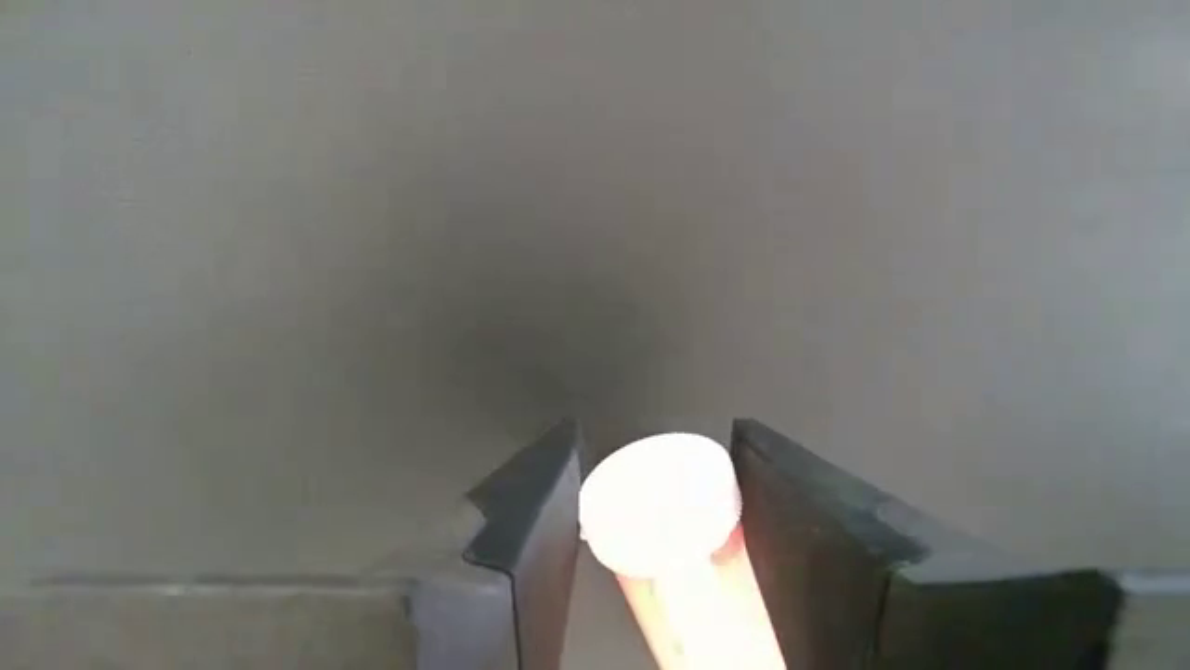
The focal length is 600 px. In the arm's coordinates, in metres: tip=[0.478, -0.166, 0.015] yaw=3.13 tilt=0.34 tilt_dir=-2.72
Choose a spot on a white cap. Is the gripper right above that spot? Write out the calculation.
White cap: pixel (655, 503)
Spot straight below the gripper: (655, 445)
Gap right in the picture: about -0.006 m
Gap up in the picture: about -0.004 m
Picture right, in the arm's axes = (cos(yaw), sin(yaw)) = (cos(3.13), sin(3.13)) = (-1.000, 0.012)
Picture up, in the arm's axes = (-sin(yaw), cos(yaw)) = (-0.012, -1.000)
Move = gap right * picture right + gap up * picture up = -0.006 * (-1.000, 0.012) + (-0.004) * (-0.012, -1.000) = (0.006, 0.004) m
Target = tip + move = (0.478, -0.166) + (0.006, 0.004) = (0.484, -0.162) m
Length of the move = sqrt(0.006^2 + 0.004^2) = 0.007 m
Lined up (within 0.02 m)? 0.007 < 0.02, so yes
